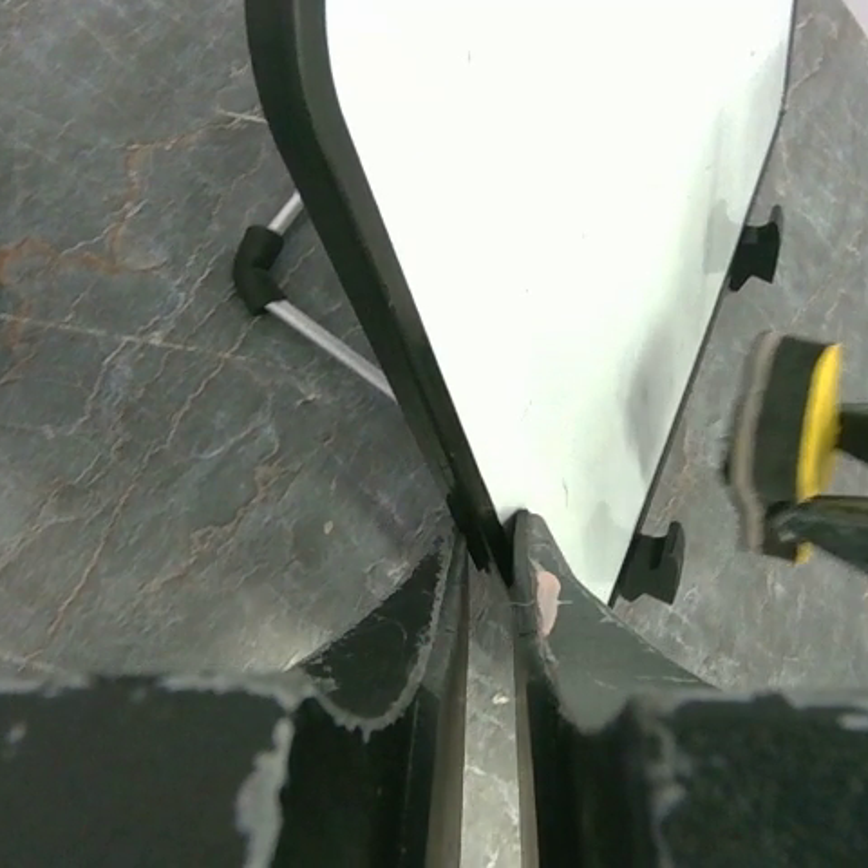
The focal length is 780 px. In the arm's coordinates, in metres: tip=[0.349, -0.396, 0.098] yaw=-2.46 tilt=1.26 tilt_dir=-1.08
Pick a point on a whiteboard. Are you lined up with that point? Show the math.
Whiteboard: pixel (559, 122)
Spot straight below the gripper: (342, 588)
Offset right in the image ≈ -0.015 m, ignoring height (the point only appears right of the landing spot because of the viewpoint)
Offset up in the image ≈ 0.053 m
Image right, in the arm's axes = (cos(yaw), sin(yaw)) = (cos(-2.46), sin(-2.46)) = (-0.777, -0.630)
Image up, in the arm's axes = (-sin(yaw), cos(yaw)) = (0.630, -0.777)
Move = offset right · image right + offset up · image up = -0.015 · (-0.777, -0.630) + 0.053 · (0.630, -0.777) = (0.045, -0.032) m
New position = tip + move = (0.349, -0.396) + (0.045, -0.032) = (0.394, -0.428) m
Length of the move = √(0.045² + (-0.032)²) = 0.055 m
Lined up (within 0.02 m)? 0.055 ≥ 0.02, so no
